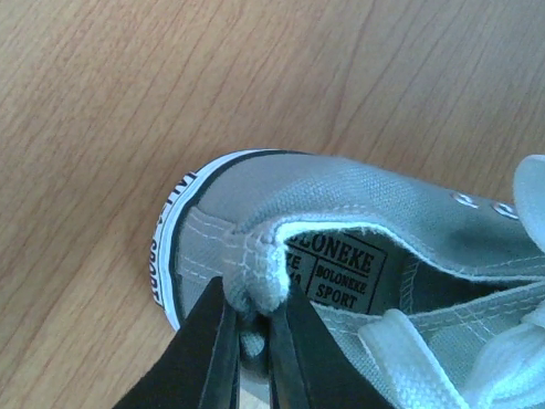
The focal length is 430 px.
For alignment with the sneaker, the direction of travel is right.
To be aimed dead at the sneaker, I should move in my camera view down.
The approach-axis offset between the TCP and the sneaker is 1 cm.
